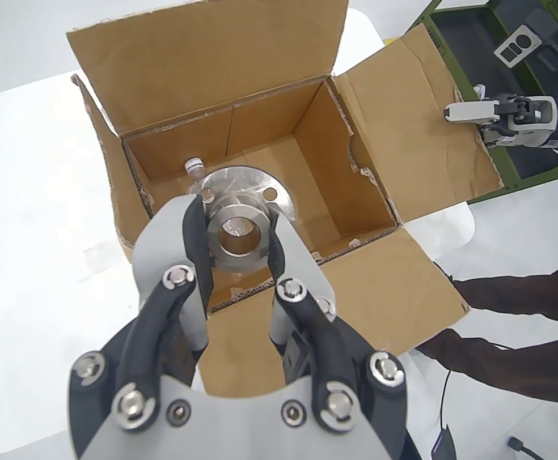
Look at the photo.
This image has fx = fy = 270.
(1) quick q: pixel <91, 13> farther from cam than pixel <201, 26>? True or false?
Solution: True.
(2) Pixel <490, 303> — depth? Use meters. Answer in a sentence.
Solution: In this image, the depth of pixel <490, 303> is roughly 1.026 meters.
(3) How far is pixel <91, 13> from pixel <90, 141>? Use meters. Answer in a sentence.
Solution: Taking depth into account, pixel <91, 13> and pixel <90, 141> are 1.168 meters apart.
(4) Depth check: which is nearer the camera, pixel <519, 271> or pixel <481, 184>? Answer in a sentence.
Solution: When pixel <519, 271> and pixel <481, 184> are compared by distance to the camera, the closer is pixel <481, 184>.
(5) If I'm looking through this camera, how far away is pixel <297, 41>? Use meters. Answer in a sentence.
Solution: The distance between the lens and pixel <297, 41> is 0.322 meters.
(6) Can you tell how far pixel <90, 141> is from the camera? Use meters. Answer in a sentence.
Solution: Pixel <90, 141> has a depth from the camera of 0.432 meters.
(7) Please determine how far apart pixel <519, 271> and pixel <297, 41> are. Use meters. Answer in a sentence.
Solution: The 3D distance between pixel <519, 271> and pixel <297, 41> comes to 1.688 meters.
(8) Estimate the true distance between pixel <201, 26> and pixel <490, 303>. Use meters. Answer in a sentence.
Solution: Taking depth into account, pixel <201, 26> and pixel <490, 303> are 1.218 meters apart.
